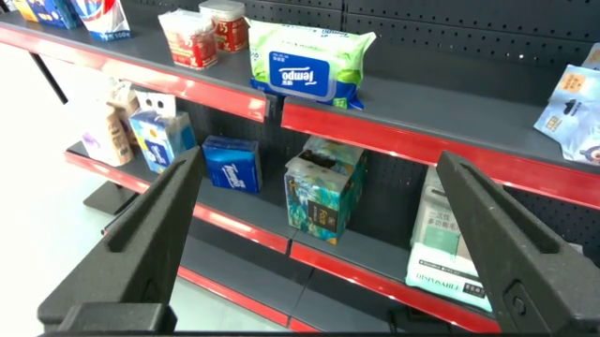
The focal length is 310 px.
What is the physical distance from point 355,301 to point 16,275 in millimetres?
1632

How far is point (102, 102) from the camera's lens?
3.153 feet

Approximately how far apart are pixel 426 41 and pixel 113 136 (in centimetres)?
93.4

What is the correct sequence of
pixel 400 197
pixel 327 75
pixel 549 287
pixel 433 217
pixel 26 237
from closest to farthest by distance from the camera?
pixel 549 287 → pixel 327 75 → pixel 433 217 → pixel 400 197 → pixel 26 237

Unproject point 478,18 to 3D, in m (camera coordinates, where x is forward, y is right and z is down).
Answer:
(0.572, 0.333, -0.291)

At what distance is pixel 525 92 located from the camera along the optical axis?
0.508m

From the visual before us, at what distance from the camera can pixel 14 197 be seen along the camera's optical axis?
179.6cm

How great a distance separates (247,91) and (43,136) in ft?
6.531

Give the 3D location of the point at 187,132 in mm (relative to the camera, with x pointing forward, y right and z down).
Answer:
(868, -318, -118)

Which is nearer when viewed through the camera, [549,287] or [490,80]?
[549,287]

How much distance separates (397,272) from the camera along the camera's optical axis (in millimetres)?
707

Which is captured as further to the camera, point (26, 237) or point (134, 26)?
point (26, 237)

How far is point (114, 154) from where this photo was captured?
1.021 m

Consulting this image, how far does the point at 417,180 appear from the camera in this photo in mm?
863

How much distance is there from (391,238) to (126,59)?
2.370 ft

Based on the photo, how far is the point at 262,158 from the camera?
100.8 centimetres

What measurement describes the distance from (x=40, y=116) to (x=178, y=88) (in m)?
1.830

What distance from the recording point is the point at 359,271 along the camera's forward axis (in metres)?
0.715

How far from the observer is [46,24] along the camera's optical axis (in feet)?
2.501

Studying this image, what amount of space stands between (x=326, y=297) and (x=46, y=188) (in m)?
1.851

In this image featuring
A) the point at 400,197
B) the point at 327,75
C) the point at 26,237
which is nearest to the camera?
the point at 327,75

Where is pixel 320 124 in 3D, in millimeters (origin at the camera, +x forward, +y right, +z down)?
(486, 32, -79)

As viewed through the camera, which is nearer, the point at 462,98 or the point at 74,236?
the point at 462,98
